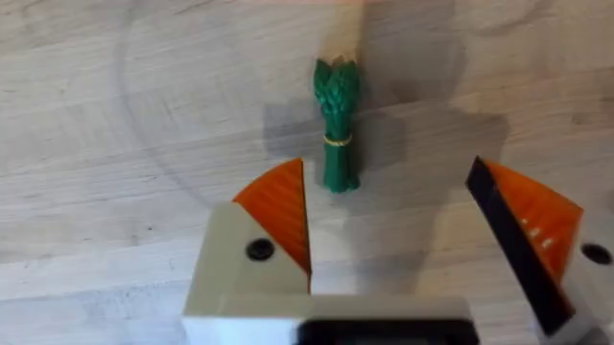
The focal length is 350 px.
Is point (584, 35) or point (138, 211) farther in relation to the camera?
point (138, 211)

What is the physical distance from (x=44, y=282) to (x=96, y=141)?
0.162 metres

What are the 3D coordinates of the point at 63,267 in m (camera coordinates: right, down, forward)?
(-0.229, 0.088, 0.332)

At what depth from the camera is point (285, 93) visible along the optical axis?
26.5 cm

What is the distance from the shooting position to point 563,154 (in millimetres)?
271

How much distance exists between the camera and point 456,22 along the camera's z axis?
24.6cm

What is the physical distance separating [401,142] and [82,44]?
257mm

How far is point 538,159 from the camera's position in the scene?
27.4 cm

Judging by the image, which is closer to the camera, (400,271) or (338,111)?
(338,111)

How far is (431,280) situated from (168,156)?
0.827 ft

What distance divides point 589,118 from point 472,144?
0.085m

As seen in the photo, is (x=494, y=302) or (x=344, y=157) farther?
(x=494, y=302)

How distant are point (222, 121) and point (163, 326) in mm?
221

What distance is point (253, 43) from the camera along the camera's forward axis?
0.251 meters

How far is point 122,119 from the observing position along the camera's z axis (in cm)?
28.2

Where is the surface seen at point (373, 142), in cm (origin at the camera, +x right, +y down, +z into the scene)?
(5.5, -2.7, 27.6)

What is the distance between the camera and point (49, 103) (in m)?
0.283

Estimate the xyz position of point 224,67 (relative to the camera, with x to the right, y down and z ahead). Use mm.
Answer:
(-59, -80, 257)

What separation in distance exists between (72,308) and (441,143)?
1.248 ft

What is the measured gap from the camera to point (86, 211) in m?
0.311

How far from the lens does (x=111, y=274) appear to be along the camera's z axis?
332 millimetres
